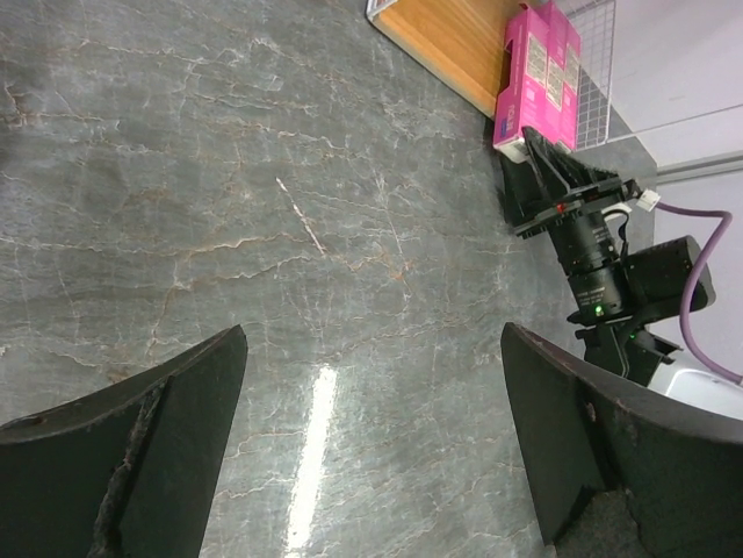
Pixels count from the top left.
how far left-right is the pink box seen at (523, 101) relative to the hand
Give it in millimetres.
149 mm right.
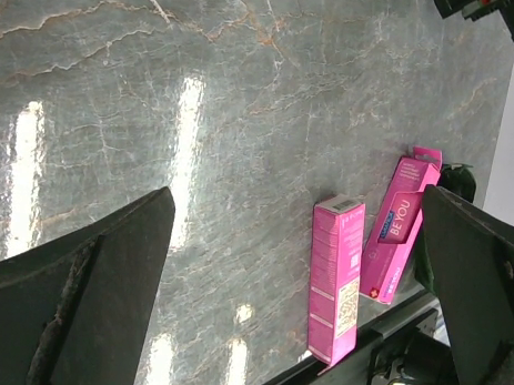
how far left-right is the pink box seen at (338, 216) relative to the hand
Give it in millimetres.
33 mm right.
